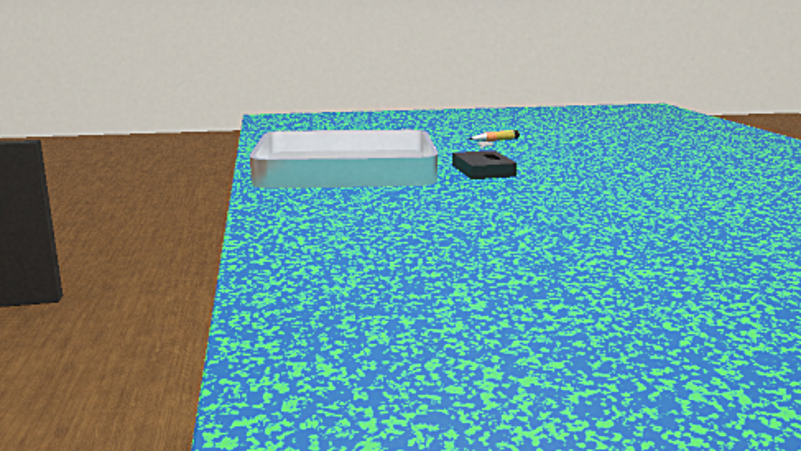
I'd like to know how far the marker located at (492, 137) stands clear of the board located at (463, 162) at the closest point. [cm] 13.1 centimeters
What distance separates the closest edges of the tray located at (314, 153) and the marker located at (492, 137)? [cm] 10.4 centimeters
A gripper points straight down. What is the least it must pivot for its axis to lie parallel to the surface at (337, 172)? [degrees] 0 deg
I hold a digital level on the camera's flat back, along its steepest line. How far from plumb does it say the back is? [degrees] 19 deg
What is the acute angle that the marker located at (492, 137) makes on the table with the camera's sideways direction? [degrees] 24 deg
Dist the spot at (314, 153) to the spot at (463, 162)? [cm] 21.3 centimeters
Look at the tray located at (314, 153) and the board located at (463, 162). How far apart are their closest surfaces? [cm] 2.8 centimeters
